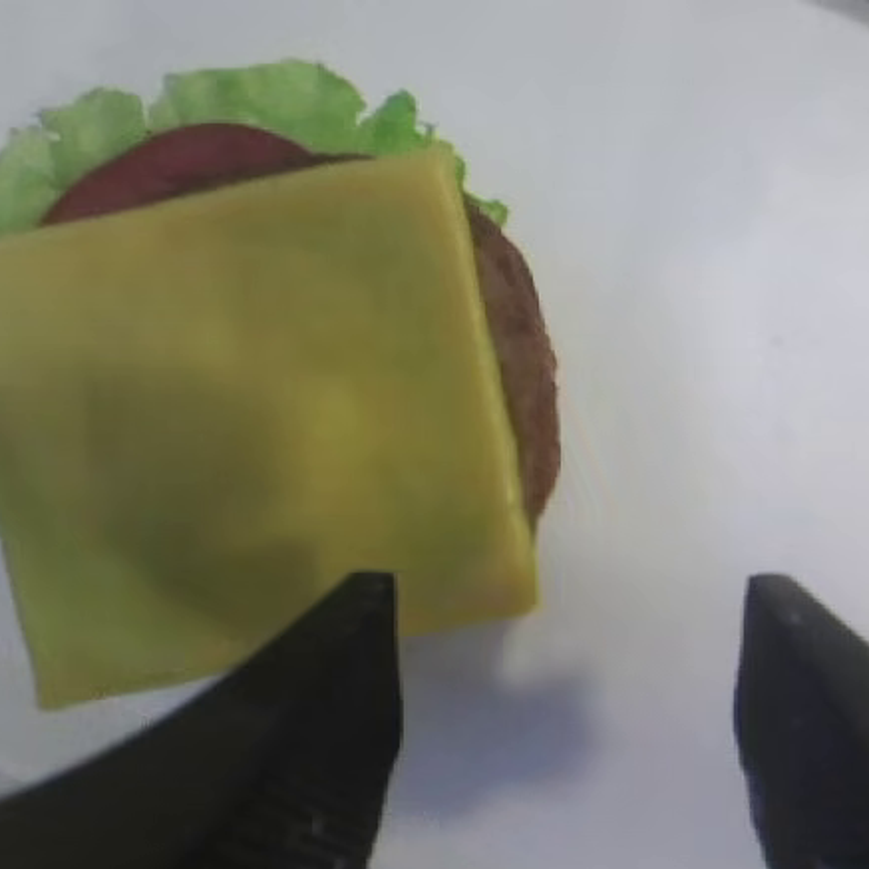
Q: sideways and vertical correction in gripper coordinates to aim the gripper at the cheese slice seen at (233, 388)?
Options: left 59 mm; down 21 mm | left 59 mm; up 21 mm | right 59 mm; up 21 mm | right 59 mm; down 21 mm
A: left 59 mm; up 21 mm
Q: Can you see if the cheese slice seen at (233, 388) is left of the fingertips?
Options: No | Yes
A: Yes
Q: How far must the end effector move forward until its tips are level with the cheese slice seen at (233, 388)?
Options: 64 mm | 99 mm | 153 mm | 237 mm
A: 64 mm
